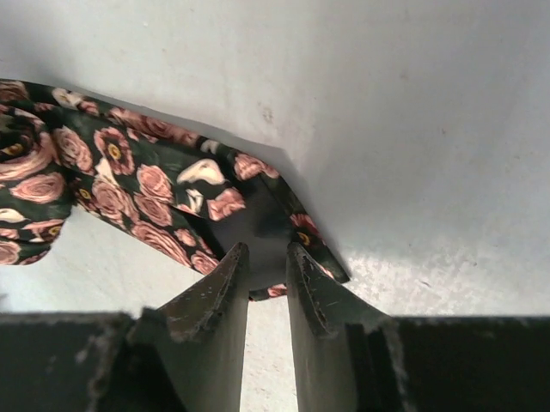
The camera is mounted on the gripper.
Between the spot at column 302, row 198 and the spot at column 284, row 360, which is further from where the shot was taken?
It's the spot at column 284, row 360.
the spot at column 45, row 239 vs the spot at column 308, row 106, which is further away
The spot at column 45, row 239 is farther.
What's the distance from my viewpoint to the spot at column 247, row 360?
8.6 inches from the camera.
